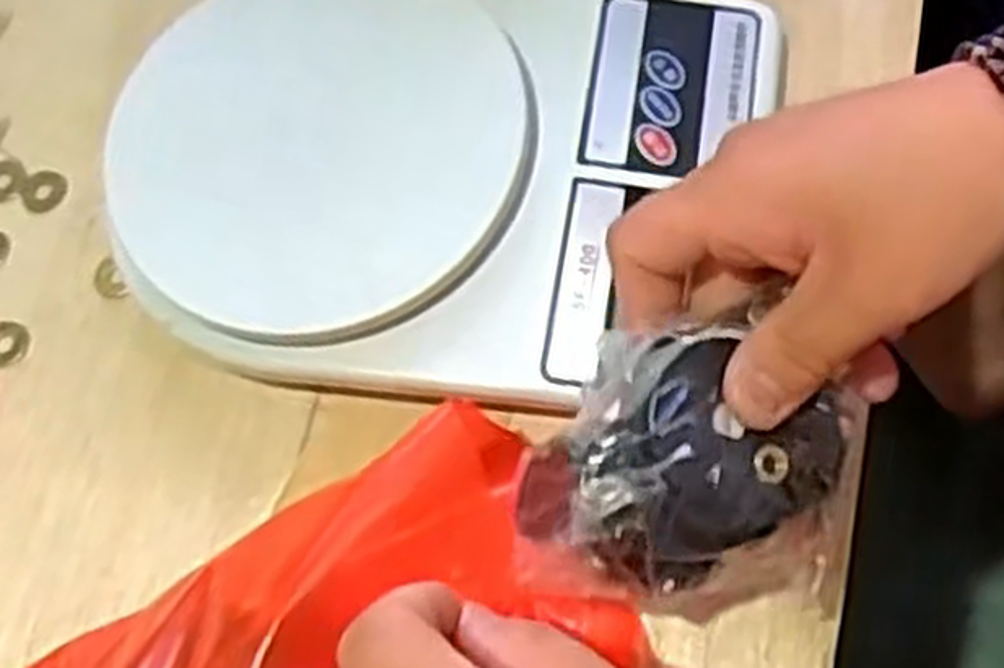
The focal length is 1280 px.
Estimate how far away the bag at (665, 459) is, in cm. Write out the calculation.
Edge pixels: (764, 301), (577, 582)
Physical size ≈ 9.1 cm
Size in pixels = √((764 - 577)² + (582 - 301)²) = 338 px
Depth = focal length × physical size / size in pixels = 1280 × 9.1 / 338 = 34.5 cm
